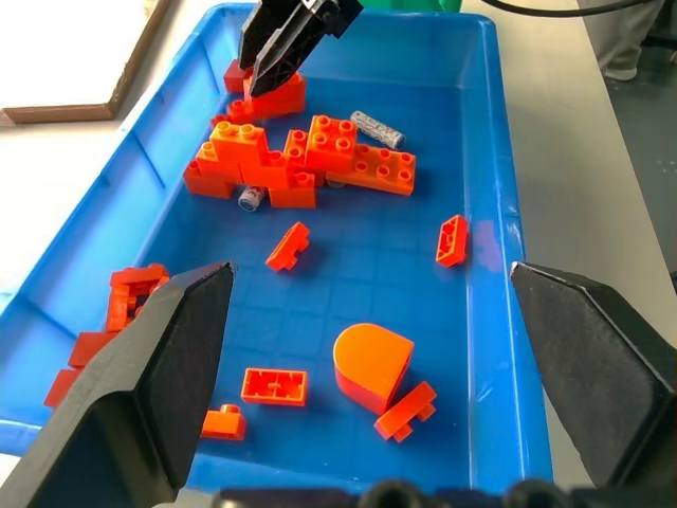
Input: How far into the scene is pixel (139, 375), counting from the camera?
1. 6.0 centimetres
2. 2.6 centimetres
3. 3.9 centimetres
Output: 1
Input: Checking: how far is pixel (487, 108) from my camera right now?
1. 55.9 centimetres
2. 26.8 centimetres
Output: 2
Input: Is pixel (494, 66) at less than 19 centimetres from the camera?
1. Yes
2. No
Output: 2
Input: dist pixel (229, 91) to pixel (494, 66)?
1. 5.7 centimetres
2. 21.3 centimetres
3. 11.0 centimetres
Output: 2
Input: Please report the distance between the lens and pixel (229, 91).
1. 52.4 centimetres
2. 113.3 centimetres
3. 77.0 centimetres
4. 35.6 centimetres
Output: 4
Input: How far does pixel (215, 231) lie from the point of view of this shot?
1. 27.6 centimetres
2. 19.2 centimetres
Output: 1
